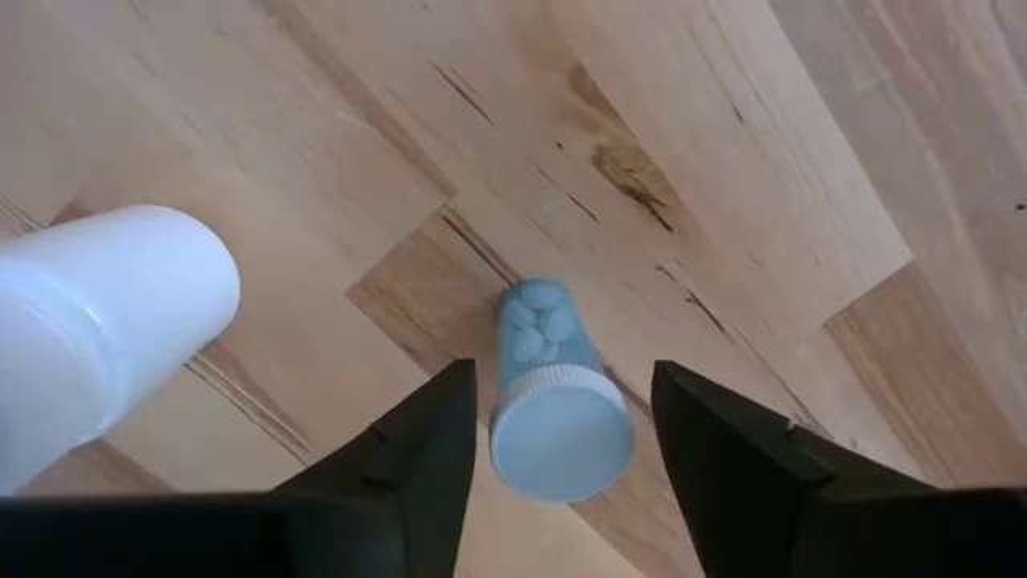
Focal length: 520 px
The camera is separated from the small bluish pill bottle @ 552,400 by 0.092 m.
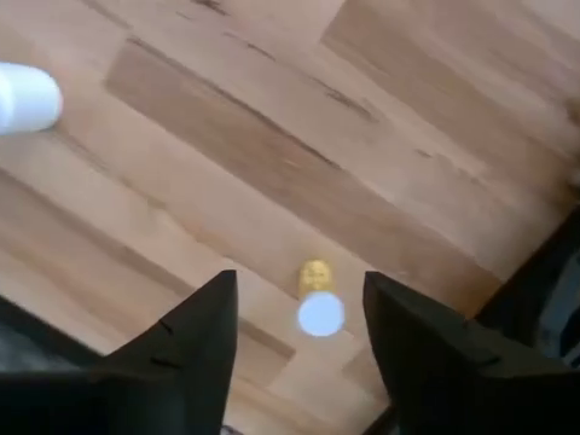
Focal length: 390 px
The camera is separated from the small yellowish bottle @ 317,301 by 0.220 m.
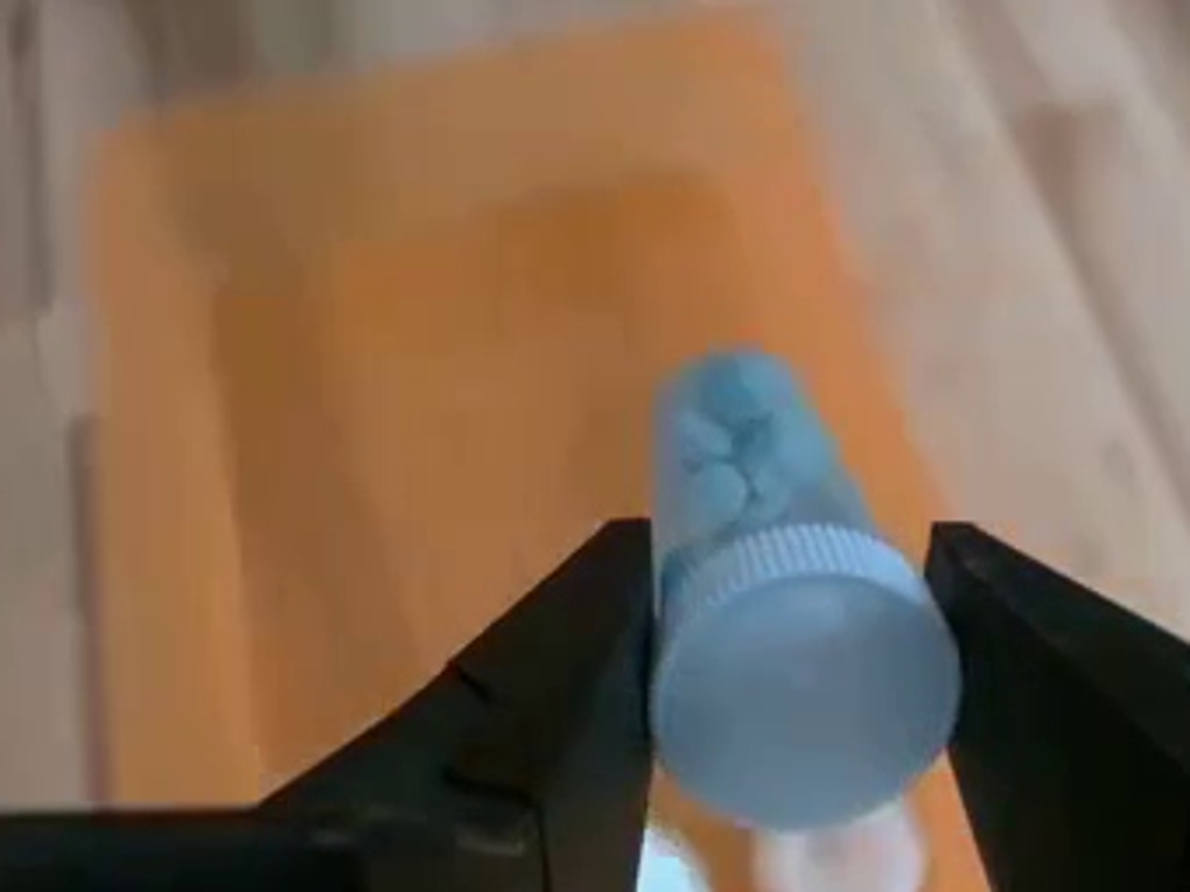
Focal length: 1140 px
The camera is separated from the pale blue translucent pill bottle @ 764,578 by 0.089 m.
